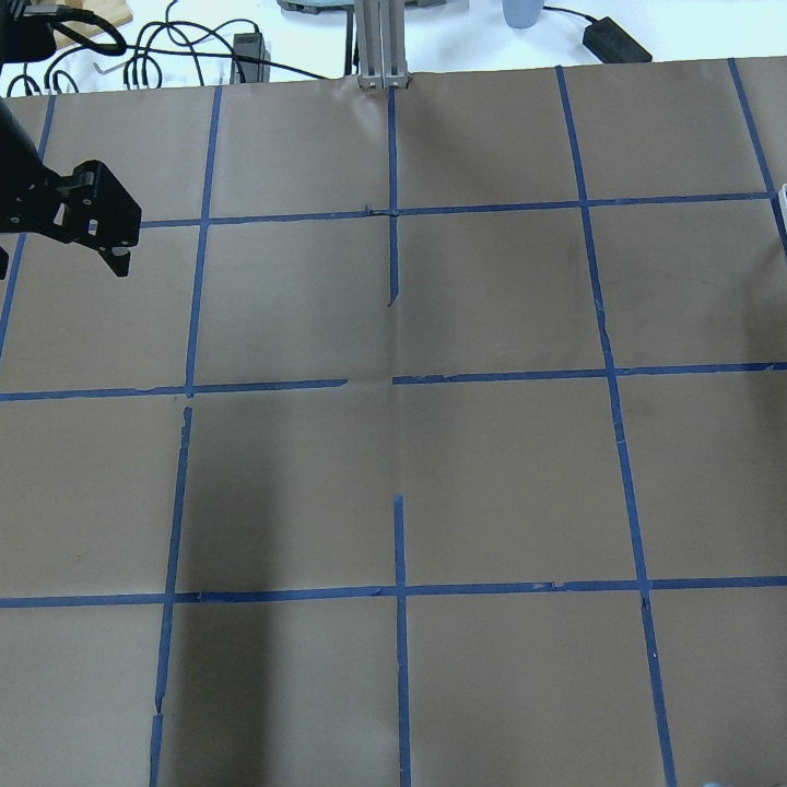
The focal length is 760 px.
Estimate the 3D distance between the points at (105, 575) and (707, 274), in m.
0.768
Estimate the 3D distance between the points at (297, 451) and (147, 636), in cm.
24.6
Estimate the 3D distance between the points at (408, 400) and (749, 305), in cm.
41.9
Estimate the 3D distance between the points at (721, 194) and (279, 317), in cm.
57.6
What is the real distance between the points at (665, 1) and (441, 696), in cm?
110.9
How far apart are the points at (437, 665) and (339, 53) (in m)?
0.938
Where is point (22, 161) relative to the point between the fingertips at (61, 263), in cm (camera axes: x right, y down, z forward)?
2.9, -3.8, -12.3
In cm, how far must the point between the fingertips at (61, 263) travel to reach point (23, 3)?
17.8
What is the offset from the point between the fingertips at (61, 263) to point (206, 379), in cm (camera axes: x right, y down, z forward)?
2.8, 7.9, 34.3
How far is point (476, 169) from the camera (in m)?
1.000
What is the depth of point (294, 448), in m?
0.860
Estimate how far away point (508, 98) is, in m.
1.047
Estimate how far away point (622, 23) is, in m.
1.192
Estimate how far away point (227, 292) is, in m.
0.948
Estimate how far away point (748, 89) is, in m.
1.035
